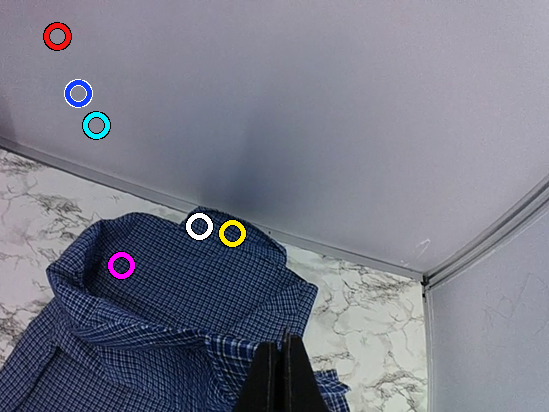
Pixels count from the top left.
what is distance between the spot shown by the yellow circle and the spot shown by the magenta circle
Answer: 7.4in
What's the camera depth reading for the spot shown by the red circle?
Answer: 11.8in
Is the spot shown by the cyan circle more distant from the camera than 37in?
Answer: no
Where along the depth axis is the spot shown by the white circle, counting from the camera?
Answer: 18.5in
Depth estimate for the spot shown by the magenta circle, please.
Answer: 15.6in
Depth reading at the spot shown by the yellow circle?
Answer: 19.3in
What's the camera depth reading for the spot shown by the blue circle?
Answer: 14.6in
